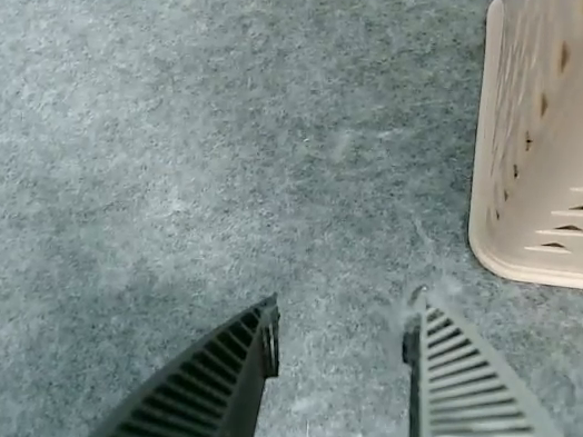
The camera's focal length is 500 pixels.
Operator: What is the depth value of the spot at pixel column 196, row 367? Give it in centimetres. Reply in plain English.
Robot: Looking through the camera, the spot at pixel column 196, row 367 is about 10.4 cm away.
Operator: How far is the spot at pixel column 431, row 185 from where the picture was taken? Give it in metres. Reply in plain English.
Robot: In camera coordinates, the spot at pixel column 431, row 185 has a depth of 0.209 m.
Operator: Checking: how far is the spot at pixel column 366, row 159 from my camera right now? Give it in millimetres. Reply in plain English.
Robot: Relative to the camera, the spot at pixel column 366, row 159 sits at a depth of 220 mm.
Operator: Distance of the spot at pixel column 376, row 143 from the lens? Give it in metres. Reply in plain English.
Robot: Measured from the camera, the spot at pixel column 376, row 143 is 0.222 m away.
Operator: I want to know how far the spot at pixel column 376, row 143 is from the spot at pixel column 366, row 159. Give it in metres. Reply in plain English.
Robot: The real-world distance between the spot at pixel column 376, row 143 and the spot at pixel column 366, row 159 is approximately 0.009 m.
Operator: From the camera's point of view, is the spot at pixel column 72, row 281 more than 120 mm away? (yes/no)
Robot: Yes.
